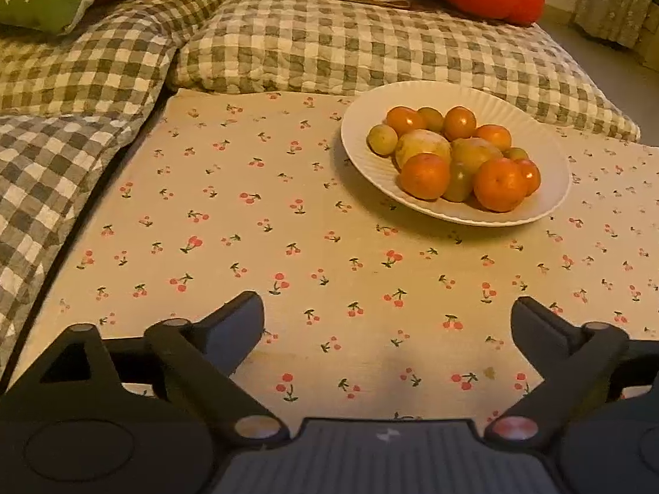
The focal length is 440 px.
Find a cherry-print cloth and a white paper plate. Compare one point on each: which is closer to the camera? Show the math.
Cherry-print cloth: pixel (386, 302), depth ~ 30.1 cm
White paper plate: pixel (529, 135), depth ~ 42.7 cm
Depths: 30.1 < 42.7
Answer: cherry-print cloth
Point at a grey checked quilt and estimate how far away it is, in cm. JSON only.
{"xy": [261, 42], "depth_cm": 44.5}
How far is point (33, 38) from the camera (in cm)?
38.2
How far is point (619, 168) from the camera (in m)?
0.496
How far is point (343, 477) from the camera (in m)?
0.050
